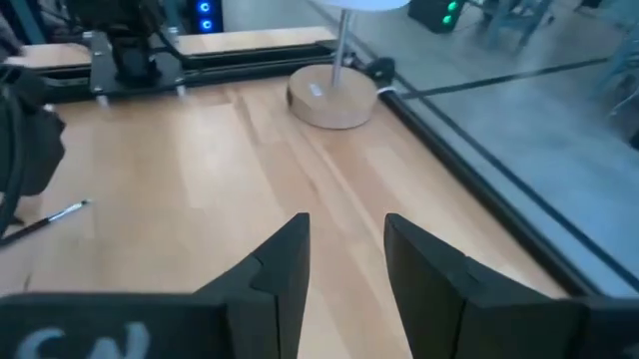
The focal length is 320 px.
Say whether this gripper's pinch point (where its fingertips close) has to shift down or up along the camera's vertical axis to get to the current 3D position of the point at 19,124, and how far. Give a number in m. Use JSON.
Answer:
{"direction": "up", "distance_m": 0.056}

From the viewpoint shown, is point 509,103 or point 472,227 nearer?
point 472,227

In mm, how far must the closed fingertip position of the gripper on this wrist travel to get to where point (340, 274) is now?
229

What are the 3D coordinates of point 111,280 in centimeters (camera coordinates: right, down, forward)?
(-18.9, 9.4, 29.3)

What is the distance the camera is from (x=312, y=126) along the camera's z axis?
0.49m

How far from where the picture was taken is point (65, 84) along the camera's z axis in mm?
448

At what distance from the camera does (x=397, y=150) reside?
472 millimetres

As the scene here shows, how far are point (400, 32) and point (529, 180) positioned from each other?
6.286 feet

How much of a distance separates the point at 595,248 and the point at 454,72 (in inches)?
63.28

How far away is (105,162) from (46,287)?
162 millimetres

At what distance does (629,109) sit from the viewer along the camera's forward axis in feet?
7.99

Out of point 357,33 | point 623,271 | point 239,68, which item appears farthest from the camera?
point 357,33

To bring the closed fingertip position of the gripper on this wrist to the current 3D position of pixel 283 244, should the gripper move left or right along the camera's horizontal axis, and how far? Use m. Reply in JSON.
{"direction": "left", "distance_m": 0.019}

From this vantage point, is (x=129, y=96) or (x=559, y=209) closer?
(x=129, y=96)

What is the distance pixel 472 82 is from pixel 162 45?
2.49 metres

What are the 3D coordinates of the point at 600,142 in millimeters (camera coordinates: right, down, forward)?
(1839, -236, 2077)

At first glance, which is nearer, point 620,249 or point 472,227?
point 472,227

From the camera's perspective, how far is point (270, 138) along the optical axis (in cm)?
45.9

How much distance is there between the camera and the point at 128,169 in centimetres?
38.9

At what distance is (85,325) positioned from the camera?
0.110ft

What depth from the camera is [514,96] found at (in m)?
2.40

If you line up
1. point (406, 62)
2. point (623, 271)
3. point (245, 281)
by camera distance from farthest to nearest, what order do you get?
point (406, 62) > point (623, 271) > point (245, 281)

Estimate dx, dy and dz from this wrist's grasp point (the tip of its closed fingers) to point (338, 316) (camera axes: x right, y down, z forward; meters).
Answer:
(0.009, 0.108, 0.186)

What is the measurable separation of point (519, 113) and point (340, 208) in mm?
2360

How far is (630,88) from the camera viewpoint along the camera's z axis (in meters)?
2.57

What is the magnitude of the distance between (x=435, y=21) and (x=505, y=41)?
0.75 m

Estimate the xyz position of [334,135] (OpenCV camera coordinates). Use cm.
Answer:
(2.5, -6.4, 48.0)
